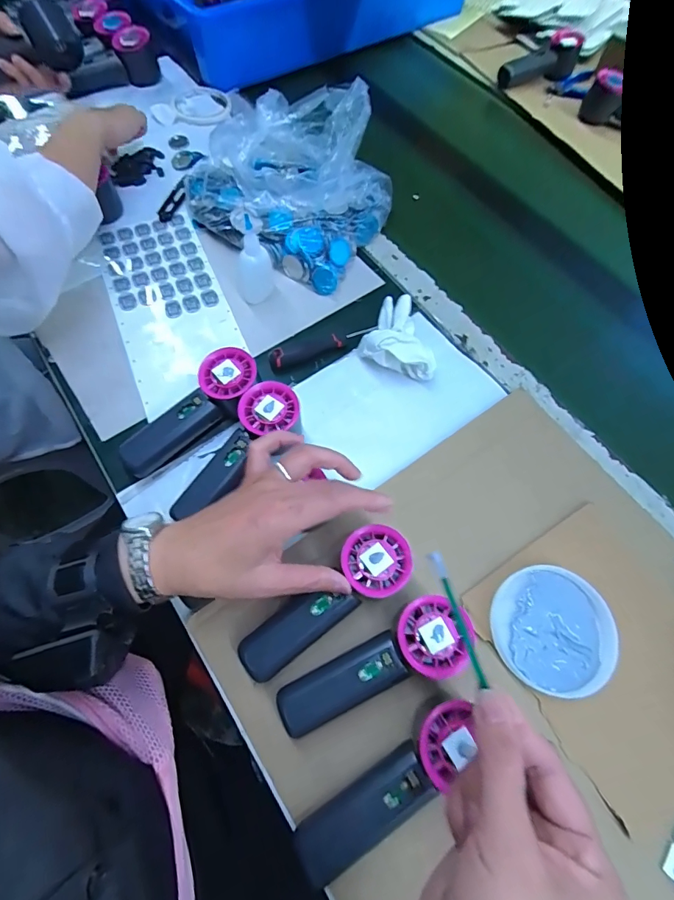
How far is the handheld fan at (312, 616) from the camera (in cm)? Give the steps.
Opposite edges: (238, 655), (406, 541)
True size ≈ 16.9 cm
Apparent size = √((406 - 238)² + (655 - 541)²) = 203 px
Focal length ≈ 420 px
Depth = focal length × true size / apparent size = 420 × 16.9 / 203 = 35.0 cm
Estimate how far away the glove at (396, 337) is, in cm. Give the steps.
Opposite edges: (406, 293), (406, 377)
True size ≈ 9.4 cm
Apparent size = 377 - 293 = 84 px
Depth = focal length × true size / apparent size = 420 × 9.4 / 84 = 47.0 cm
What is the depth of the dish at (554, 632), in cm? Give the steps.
Opposite edges: (555, 566), (555, 698)
True size ≈ 11.4 cm
Apparent size = 698 - 566 = 132 px
Depth = focal length × true size / apparent size = 420 × 11.4 / 132 = 36.3 cm
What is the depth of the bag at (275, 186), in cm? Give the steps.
Opposite edges: (362, 79), (263, 247)
True size ≈ 24.7 cm
Apparent size = √((362 - 263)² + (247 - 79)²) = 195 px
Depth = focal length × true size / apparent size = 420 × 24.7 / 195 = 53.2 cm
